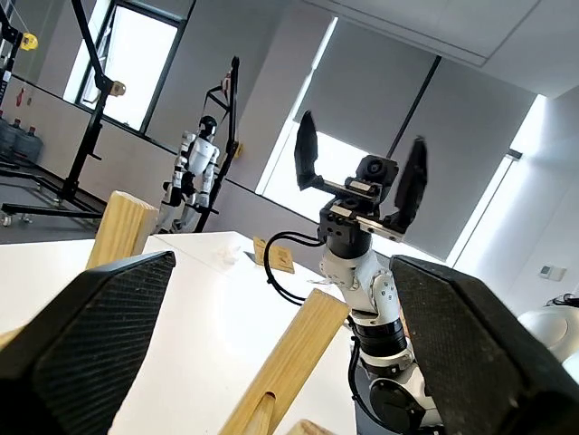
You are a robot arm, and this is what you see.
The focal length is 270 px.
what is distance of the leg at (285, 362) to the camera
approx. 157 millimetres

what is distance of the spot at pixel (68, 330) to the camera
approx. 51 millimetres

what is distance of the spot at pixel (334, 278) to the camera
approx. 316 millimetres

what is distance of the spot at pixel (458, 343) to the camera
approx. 62 millimetres

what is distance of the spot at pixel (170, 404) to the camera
approx. 349 millimetres

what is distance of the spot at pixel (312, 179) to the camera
approx. 269 millimetres

